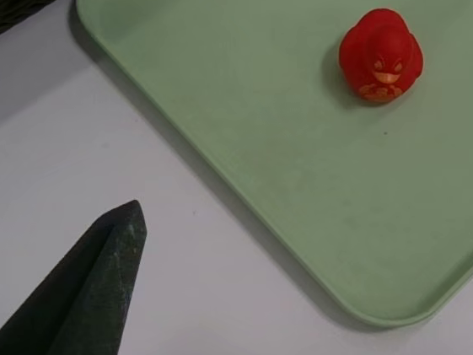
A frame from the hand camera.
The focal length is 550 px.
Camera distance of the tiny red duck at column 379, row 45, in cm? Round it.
28
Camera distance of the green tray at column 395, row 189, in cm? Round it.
29
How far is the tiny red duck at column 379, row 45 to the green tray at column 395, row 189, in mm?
74
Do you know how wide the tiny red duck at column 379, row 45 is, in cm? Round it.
4
